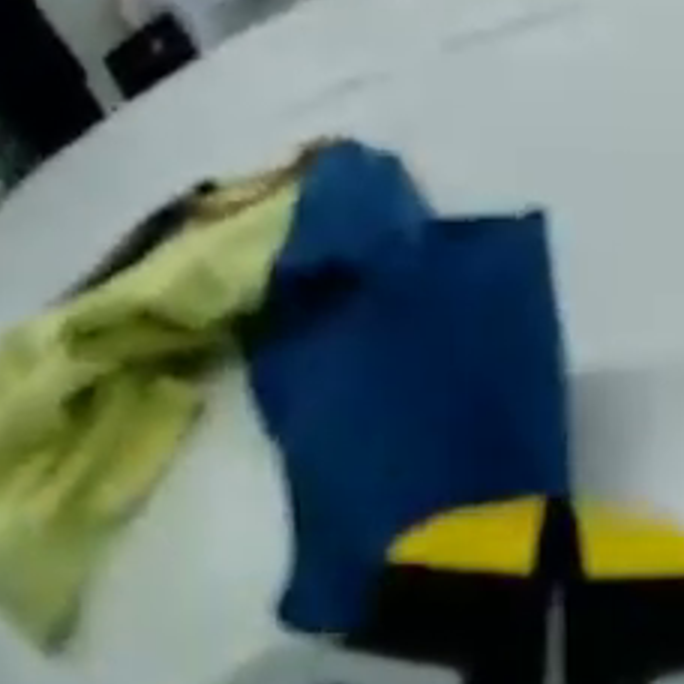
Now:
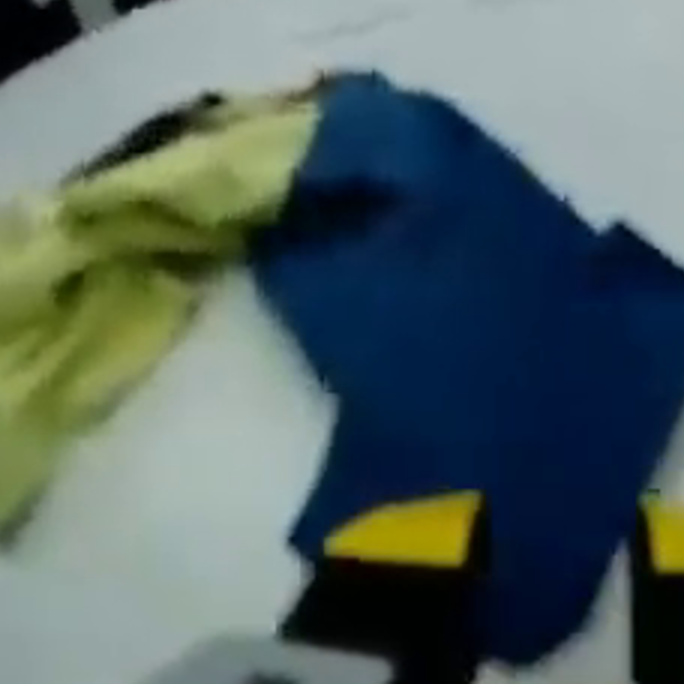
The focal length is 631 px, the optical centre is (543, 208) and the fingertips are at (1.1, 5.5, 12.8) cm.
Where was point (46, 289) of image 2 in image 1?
[56, 407]
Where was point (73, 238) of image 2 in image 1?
[76, 354]
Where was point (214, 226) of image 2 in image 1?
[204, 327]
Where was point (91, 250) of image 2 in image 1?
[96, 363]
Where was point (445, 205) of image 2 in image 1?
[409, 275]
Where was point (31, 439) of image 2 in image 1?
[62, 549]
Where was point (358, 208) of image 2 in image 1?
[334, 288]
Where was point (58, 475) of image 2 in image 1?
[93, 579]
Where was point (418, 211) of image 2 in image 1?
[385, 284]
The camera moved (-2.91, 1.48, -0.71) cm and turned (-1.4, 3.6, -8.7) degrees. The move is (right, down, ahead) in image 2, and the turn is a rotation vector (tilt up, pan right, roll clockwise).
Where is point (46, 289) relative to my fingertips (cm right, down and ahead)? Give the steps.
Same point in image 1: (56, 407)
Lens distortion: too large to triangulate
Depth ~ 20.3 cm
Right of the camera ~ -20.9 cm
Down from the camera ~ 3.4 cm
Offset = (right, down, depth) - fingertips = (-20.9, 3.4, 20.3) - (1.1, 5.5, 12.8) = (-22.0, -2.1, 7.5) cm
Between the fingers? no
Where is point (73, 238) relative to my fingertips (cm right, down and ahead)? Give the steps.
Same point in image 1: (76, 354)
Lens distortion: too large to triangulate
Depth ~ 21.9 cm
Right of the camera ~ -20.5 cm
Down from the camera ~ 1.3 cm
Offset = (right, down, depth) - fingertips = (-20.5, 1.3, 21.9) - (1.1, 5.5, 12.8) = (-21.6, -4.2, 9.1) cm
Between the fingers? no
